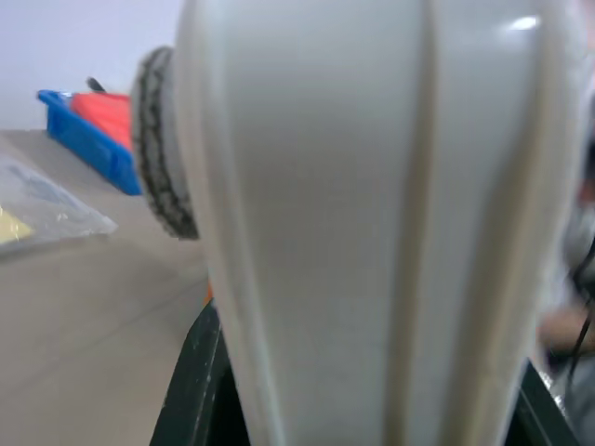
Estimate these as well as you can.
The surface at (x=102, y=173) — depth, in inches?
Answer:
21.1 inches.
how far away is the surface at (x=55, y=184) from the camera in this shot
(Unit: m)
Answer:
0.490 meters.
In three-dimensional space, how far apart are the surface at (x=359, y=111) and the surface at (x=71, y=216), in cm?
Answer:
47.7 centimeters.
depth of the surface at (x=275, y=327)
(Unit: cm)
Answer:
6.0 centimeters.
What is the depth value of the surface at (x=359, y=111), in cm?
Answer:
4.9 centimeters.
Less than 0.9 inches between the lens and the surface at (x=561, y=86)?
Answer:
No.
